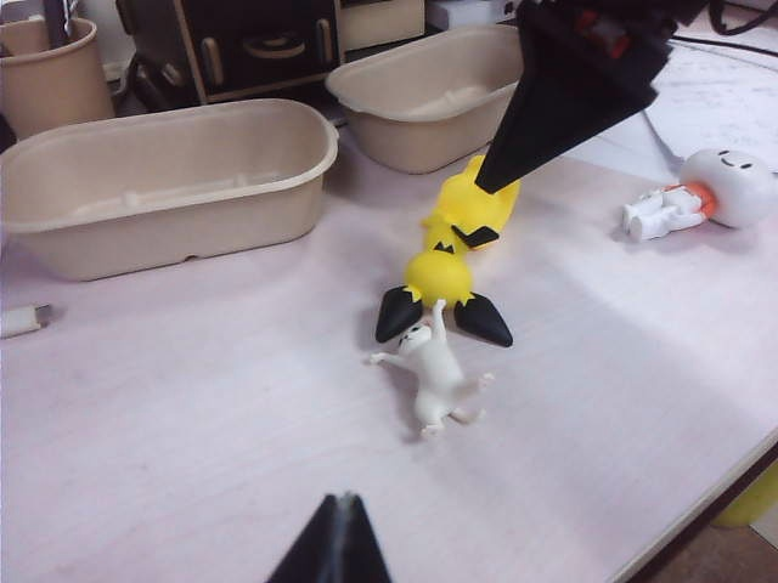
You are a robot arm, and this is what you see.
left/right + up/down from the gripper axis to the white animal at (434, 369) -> Right 0.023 m / down 0.059 m.
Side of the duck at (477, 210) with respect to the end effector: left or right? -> Right.
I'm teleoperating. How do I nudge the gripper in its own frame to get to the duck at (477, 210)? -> Right 0.047 m / down 0.020 m / forward 0.203 m.
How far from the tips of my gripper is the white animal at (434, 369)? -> 0.134 m.
